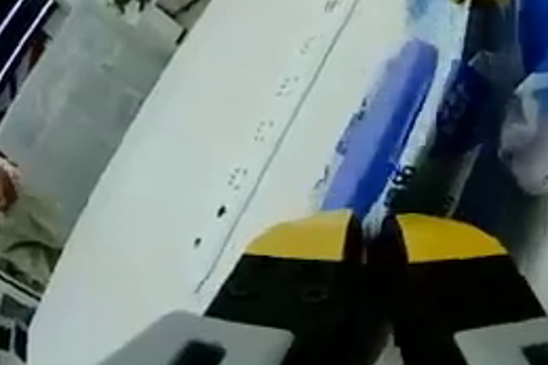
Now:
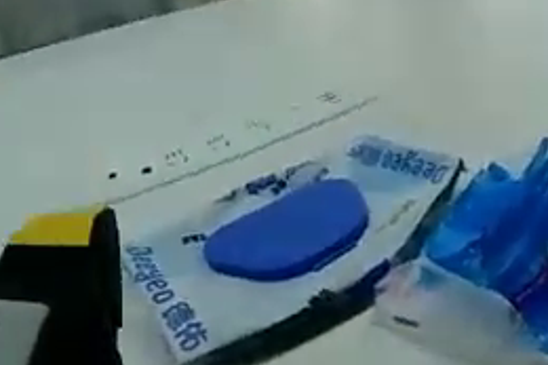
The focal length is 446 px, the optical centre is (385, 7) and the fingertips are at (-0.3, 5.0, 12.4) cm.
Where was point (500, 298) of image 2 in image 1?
out of view
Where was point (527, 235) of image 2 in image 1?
out of view
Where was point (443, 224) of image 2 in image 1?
[520, 25]
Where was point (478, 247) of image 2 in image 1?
out of view
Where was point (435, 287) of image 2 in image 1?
out of view
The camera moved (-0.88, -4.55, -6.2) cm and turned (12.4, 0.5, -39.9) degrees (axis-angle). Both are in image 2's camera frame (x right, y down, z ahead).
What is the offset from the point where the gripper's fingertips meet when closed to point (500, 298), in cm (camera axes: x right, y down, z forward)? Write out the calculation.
In image 1: out of view, so can't triangulate
Depth ≈ 14.7 cm
Right of the camera ≈ 4.6 cm
Down from the camera ≈ 11.7 cm
Offset = (right, down, depth) − fingertips = (4.6, 11.7, 14.7) − (-0.3, 5.0, 12.4) = (4.9, 6.7, 2.3) cm
Would closing now pinch that exact spot? no
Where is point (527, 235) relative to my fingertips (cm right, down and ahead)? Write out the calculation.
In image 1: out of view, so can't triangulate
Depth ≈ 17.3 cm
Right of the camera ≈ 6.4 cm
Down from the camera ≈ 10.2 cm
Offset = (right, down, depth) − fingertips = (6.4, 10.2, 17.3) − (-0.3, 5.0, 12.4) = (6.7, 5.2, 4.9) cm
Would closing now pinch that exact spot? no
